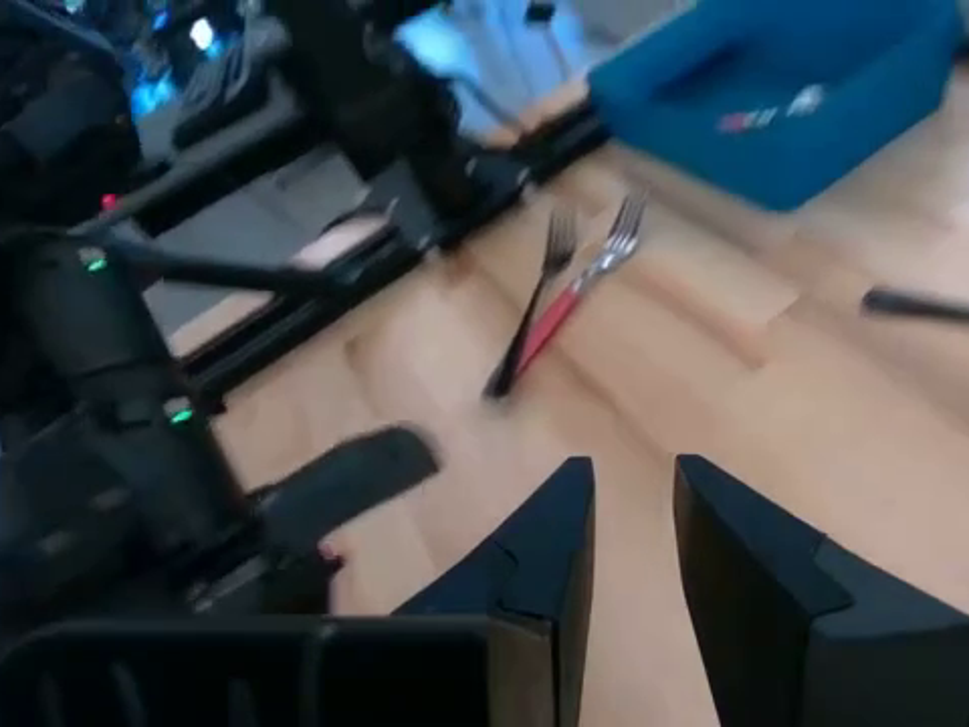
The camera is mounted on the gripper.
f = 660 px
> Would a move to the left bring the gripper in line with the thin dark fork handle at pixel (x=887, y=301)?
No
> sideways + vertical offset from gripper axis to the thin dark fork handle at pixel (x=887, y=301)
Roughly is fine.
In gripper coordinates, pointing the fingers straight at the thin dark fork handle at pixel (x=887, y=301) calls for a shift of 0.16 m right and 0.04 m down.
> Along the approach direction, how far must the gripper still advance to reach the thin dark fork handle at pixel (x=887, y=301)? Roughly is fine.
The thin dark fork handle at pixel (x=887, y=301) is 0.26 m ahead.
